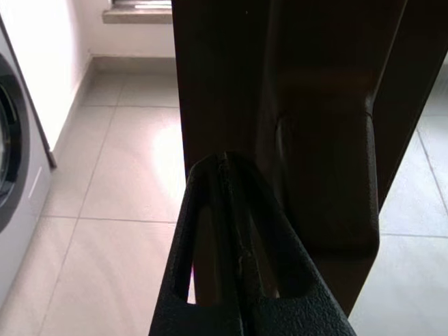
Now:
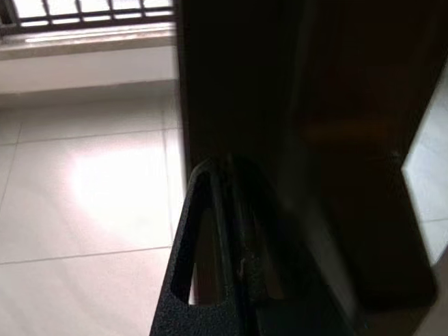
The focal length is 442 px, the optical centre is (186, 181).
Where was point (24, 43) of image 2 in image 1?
[135, 9]
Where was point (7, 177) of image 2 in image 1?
[105, 137]
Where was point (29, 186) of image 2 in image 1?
[125, 149]
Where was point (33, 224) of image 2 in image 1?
[127, 185]
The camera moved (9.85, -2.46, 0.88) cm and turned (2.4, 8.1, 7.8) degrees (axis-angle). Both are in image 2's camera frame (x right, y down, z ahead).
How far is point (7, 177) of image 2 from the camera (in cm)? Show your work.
In image 1: (105, 137)
Lens distortion: small
Without the rotation = (105, 137) rotated by (-2.4, -8.1, -7.8) degrees = (35, 170)
Shift in x = 35 - 7 = 28 px
Pixels from centre = 35 - 186 = -151 px
Depth = (focal length × move right - pixels from centre × move ahead) / shift = (442 × 9.85 - (-151) × 0.88) / 28 = (4353.7 - (-132.88)) / 28 = 4486.58 / 28 = 160.2 cm
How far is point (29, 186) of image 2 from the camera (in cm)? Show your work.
In image 1: (125, 149)
Lens distortion: small
Without the rotation = (125, 149) rotated by (-2.4, -8.1, -7.8) degrees = (57, 180)
Shift in x = 57 - 29 = 28 px
Pixels from centre = 57 - 186 = -129 px
Depth = (focal length × move right - pixels from centre × move ahead) / shift = (442 × 9.85 - (-129) × 0.88) / 28 = (4353.7 - (-113.52)) / 28 = 4467.22 / 28 = 159.5 cm
